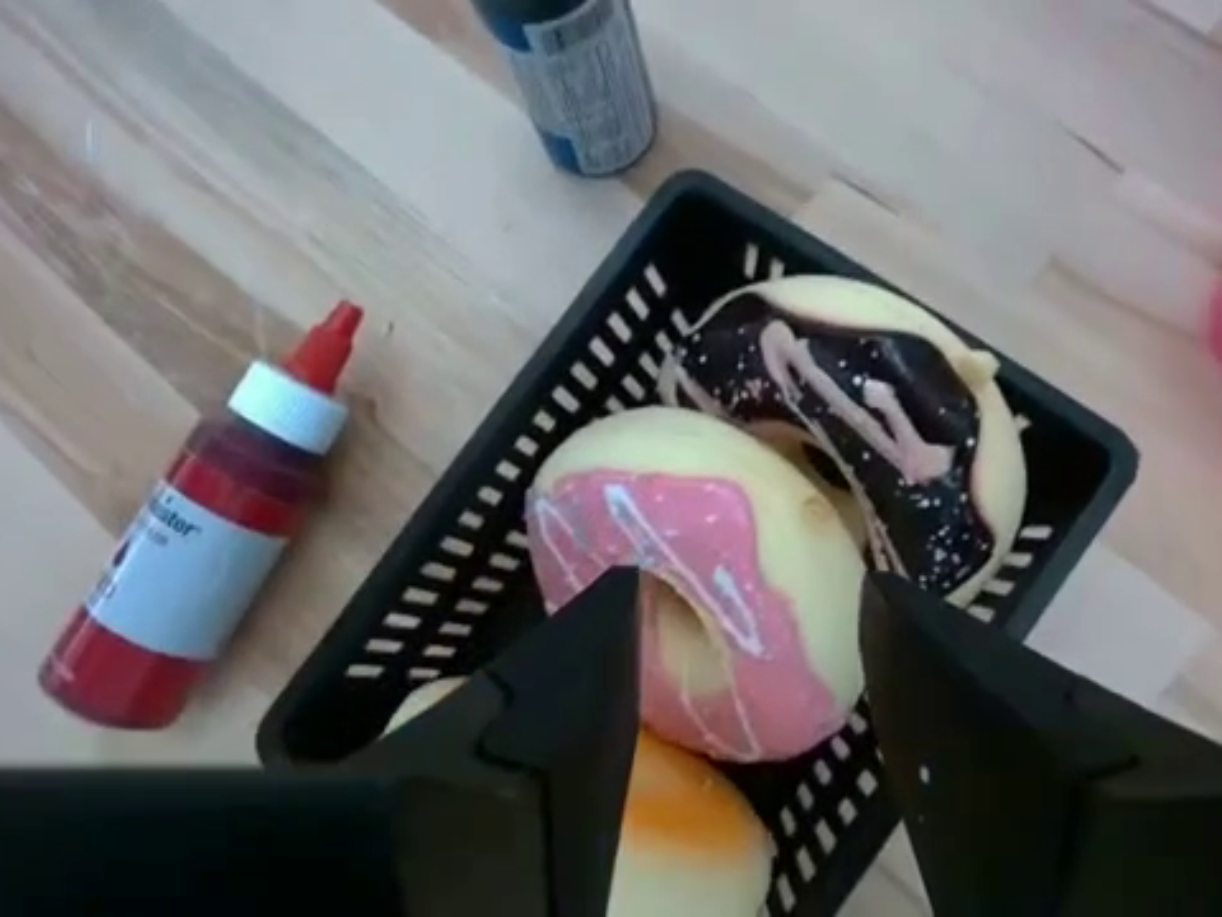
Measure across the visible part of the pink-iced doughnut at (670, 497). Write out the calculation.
Physical size ≈ 7.7 cm
Edge pixels: (585, 428), (835, 730)
Apparent size = √((835 - 585)² + (730 - 428)²) = 392 px
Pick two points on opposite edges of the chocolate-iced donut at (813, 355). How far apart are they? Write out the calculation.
Physical size ≈ 7.1 cm
Edge pixels: (727, 299), (1018, 526)
Apparent size = √((1018 - 727)² + (526 - 299)²) = 369 px
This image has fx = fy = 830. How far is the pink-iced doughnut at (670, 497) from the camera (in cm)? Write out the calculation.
Distance = focal length × physical size / apparent size = 830 × 7.7 / 392 = 16.3 cm
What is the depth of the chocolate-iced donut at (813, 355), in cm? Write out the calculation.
Distance = focal length × physical size / apparent size = 830 × 7.1 / 369 = 16.0 cm
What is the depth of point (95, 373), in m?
0.25
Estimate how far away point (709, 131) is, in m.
0.24
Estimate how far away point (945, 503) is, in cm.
15.2
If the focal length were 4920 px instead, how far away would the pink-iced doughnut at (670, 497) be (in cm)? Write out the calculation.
Distance = focal length × physical size / apparent size = 4920 × 7.7 / 392 = 96.6 cm
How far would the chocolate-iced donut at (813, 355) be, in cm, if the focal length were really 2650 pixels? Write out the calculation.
Distance = focal length × physical size / apparent size = 2650 × 7.1 / 369 = 51.0 cm
